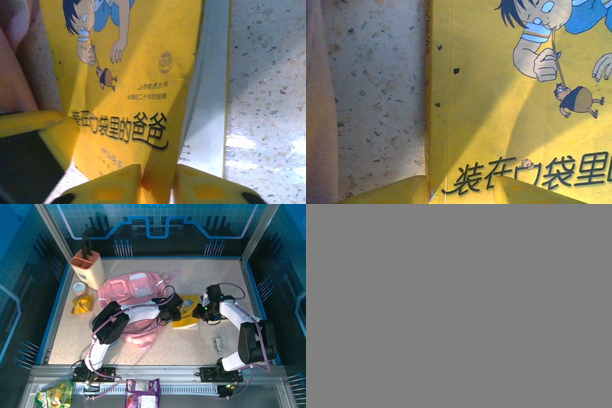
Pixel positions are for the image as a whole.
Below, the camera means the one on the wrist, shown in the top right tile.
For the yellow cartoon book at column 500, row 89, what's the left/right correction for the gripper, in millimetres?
Right by 17 millimetres
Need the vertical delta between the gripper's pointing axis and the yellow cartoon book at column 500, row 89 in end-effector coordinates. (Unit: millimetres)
Up by 39 millimetres
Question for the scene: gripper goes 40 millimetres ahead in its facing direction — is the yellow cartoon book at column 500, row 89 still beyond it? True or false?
False
